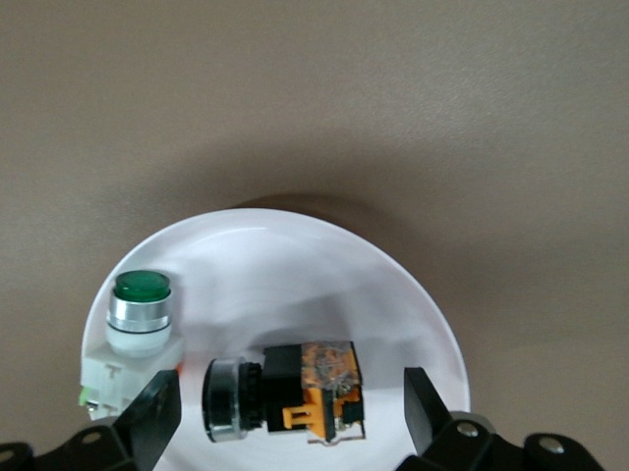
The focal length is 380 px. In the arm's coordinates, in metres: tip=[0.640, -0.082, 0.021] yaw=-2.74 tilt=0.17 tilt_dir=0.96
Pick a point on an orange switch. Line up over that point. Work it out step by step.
Orange switch: at (295, 392)
Where the gripper would land: (291, 375)
Offset right in the picture ≈ 0.003 m
Offset up in the picture ≈ -0.004 m
Picture right, in the arm's axes = (cos(yaw), sin(yaw)) = (cos(-2.74), sin(-2.74)) = (-0.920, -0.391)
Picture up, in the arm's axes = (-sin(yaw), cos(yaw)) = (0.391, -0.920)
Move = offset right × picture right + offset up × picture up = 0.003 × (-0.920, -0.391) + (-0.004) × (0.391, -0.920) = (-0.004, 0.003) m
Target = tip + move = (0.640, -0.082) + (-0.004, 0.003) = (0.636, -0.079) m
Distance to move = √((-0.004)² + 0.003²) = 0.005 m
Lined up to begin with (within 0.02 m)? 0.005 < 0.02, so yes
